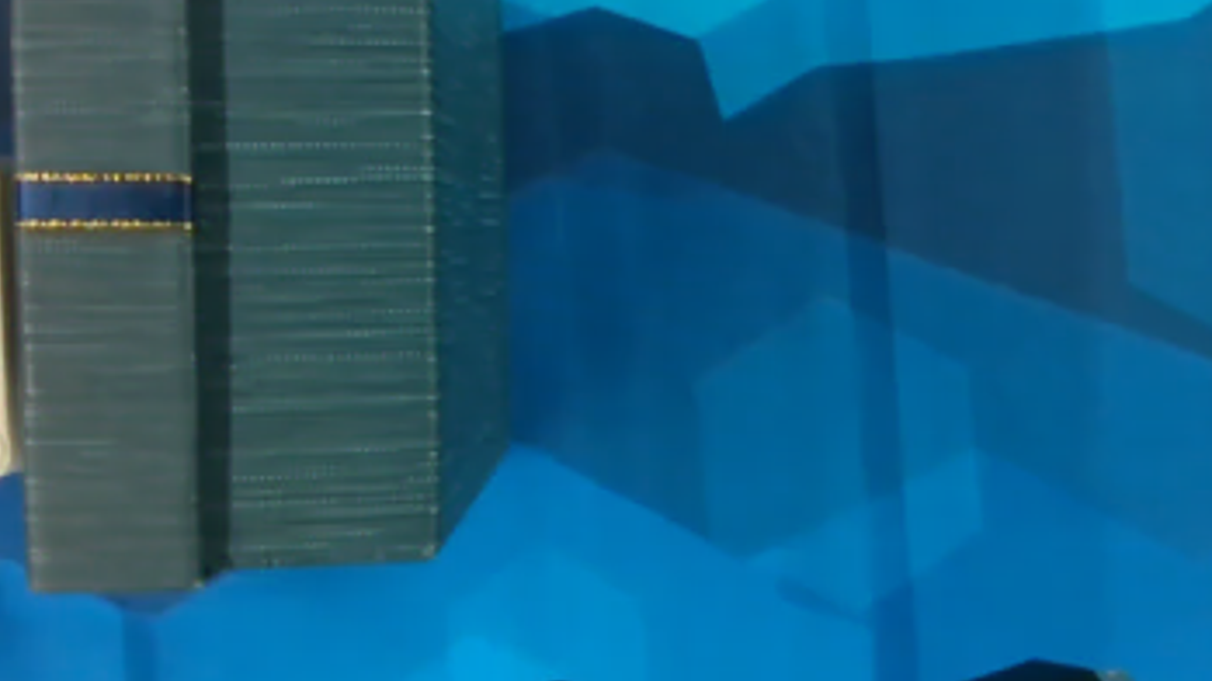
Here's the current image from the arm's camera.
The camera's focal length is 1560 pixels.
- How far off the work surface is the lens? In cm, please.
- Around 43.7 cm.
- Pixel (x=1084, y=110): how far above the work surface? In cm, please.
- Around 0.0 cm.
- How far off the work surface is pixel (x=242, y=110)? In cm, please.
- Around 14.4 cm.
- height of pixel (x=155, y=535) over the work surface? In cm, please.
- Around 14.9 cm.
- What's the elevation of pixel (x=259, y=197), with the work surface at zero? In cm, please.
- Around 14.4 cm.
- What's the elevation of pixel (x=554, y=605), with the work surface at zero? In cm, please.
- Around 0.0 cm.
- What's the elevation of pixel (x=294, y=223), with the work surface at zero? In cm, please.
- Around 14.3 cm.
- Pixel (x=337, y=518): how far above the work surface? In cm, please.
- Around 14.3 cm.
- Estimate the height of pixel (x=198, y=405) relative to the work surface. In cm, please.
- Around 14.7 cm.
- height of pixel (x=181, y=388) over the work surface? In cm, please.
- Around 14.8 cm.
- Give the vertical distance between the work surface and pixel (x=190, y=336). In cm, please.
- Around 14.8 cm.
